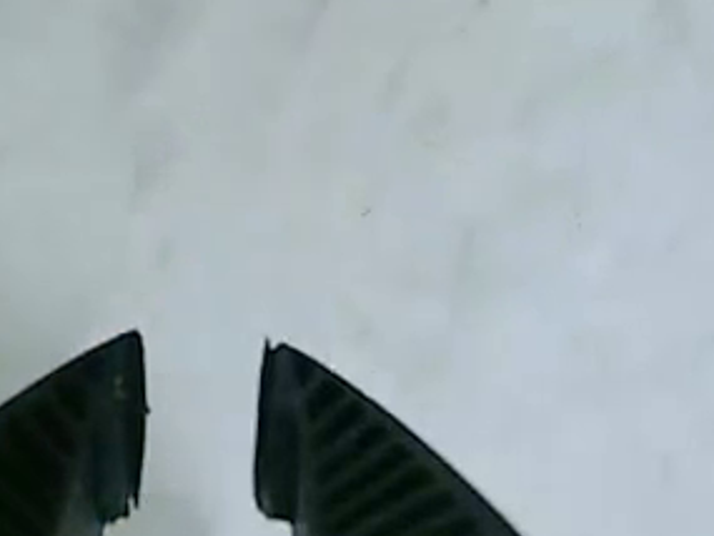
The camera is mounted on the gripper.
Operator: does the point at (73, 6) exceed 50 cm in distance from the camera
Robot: No.
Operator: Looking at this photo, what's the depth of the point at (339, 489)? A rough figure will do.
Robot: About 11 cm.
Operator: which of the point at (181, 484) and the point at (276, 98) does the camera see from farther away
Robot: The point at (181, 484).
